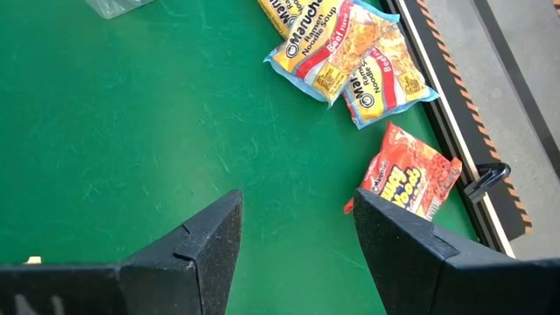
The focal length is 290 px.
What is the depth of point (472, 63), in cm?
142.3
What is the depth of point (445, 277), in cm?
5.9
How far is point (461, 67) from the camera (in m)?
1.41
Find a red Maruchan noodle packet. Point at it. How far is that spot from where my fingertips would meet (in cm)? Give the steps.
Where the fingertips would meet: pixel (305, 205), depth ≈ 10.9 cm
Red Maruchan noodle packet: pixel (411, 175), depth ≈ 37.1 cm
Forward = object depth - fingertip depth = 37.1 - 10.9 = 26.2 cm
Right of the fingertips ≈ 16.4 cm
Down from the fingertips ≈ 0.6 cm
Distance = sqrt(forward^2 + right^2 + down^2) = sqrt(26.2^2 + 16.4^2 + 0.6^2) = 30.9 cm
